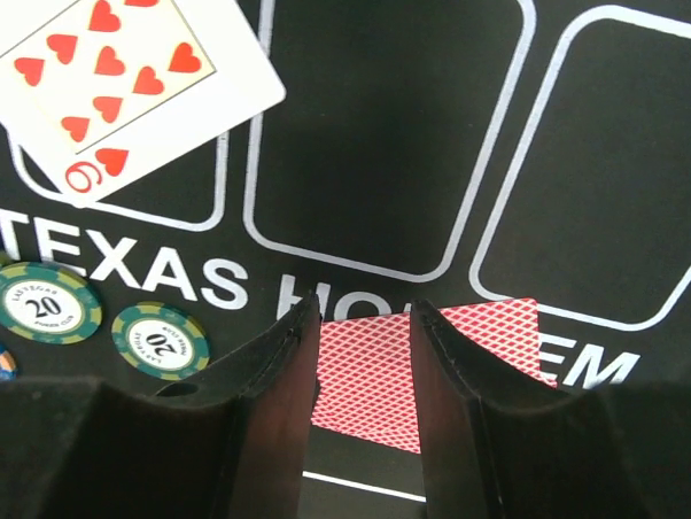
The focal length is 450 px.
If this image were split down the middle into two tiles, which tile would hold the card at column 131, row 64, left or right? left
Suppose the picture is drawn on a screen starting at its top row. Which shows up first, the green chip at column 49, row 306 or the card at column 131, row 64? the card
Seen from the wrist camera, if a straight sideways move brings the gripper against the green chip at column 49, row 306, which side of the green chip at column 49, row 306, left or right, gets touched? right
